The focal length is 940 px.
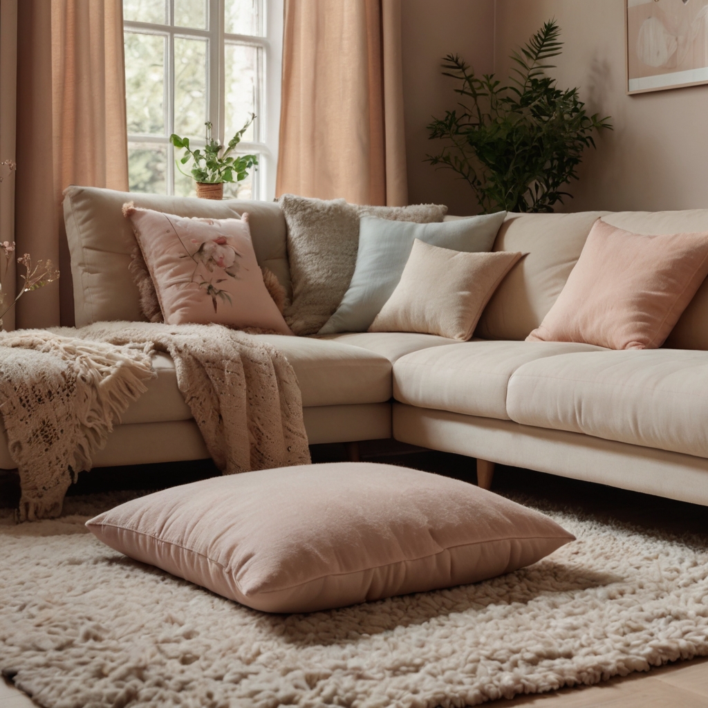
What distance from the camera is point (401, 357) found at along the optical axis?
112 inches

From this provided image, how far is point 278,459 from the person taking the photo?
2590 mm

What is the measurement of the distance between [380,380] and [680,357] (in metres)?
0.91

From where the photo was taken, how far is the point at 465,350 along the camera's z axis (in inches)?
107

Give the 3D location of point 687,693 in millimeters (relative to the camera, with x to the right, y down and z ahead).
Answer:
(476, 484, 1335)

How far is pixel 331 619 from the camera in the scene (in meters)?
1.59

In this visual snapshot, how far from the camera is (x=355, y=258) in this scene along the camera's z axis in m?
3.42

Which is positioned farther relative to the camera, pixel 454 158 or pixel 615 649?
pixel 454 158

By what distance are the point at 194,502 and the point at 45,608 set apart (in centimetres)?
33

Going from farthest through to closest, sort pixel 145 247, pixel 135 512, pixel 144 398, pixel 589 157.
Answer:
pixel 589 157, pixel 145 247, pixel 144 398, pixel 135 512

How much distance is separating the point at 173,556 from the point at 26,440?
0.69m

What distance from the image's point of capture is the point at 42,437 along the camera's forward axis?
2285 millimetres

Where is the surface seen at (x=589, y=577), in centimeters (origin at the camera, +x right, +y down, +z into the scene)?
(46, 44, 185)

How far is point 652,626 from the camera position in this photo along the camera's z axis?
156 cm

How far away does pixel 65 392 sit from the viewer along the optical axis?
232 centimetres

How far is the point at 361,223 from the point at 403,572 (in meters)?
2.00

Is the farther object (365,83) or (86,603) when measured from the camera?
(365,83)

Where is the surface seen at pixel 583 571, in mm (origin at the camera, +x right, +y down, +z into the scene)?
(464, 440, 1894)

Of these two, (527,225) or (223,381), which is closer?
(223,381)

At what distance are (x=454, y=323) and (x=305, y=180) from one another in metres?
1.36

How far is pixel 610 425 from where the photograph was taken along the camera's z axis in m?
2.16

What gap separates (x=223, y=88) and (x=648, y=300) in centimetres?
235

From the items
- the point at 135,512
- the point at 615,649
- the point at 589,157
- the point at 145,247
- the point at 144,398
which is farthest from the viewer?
the point at 589,157
